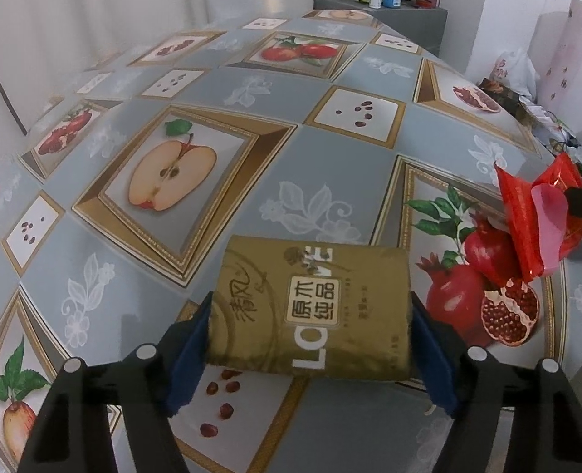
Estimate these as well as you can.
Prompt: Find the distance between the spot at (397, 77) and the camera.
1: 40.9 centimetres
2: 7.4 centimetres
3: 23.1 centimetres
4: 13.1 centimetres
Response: 3: 23.1 centimetres

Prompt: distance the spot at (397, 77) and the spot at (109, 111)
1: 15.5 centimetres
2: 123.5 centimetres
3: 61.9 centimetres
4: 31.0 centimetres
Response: 4: 31.0 centimetres

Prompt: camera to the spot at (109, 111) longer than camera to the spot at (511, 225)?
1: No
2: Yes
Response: 2: Yes

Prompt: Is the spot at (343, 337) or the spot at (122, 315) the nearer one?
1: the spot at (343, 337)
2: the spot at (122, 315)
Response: 1: the spot at (343, 337)

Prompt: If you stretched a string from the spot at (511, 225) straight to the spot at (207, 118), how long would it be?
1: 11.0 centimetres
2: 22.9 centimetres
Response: 2: 22.9 centimetres

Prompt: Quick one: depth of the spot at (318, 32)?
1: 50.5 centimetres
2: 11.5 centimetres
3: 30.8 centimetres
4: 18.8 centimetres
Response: 3: 30.8 centimetres

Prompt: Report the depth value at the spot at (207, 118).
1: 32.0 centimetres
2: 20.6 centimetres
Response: 2: 20.6 centimetres

